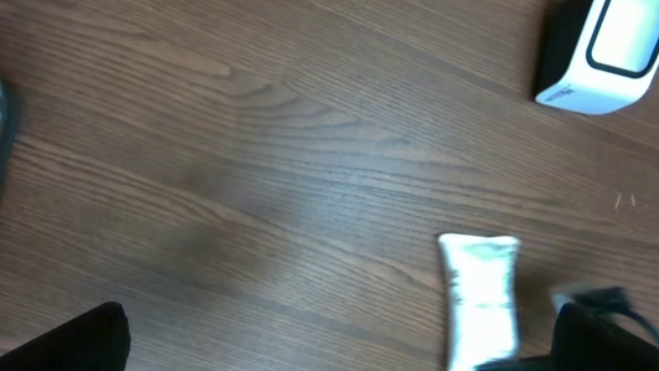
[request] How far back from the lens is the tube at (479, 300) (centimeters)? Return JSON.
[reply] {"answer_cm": 41.0}
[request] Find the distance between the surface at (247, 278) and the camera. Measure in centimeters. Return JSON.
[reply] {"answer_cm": 37.8}
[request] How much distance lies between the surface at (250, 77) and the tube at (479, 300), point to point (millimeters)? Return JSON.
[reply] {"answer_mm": 319}
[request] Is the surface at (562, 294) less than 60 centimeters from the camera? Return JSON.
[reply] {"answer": true}
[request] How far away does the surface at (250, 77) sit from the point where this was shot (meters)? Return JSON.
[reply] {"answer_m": 0.380}
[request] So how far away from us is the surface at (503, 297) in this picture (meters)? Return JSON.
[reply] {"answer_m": 0.415}
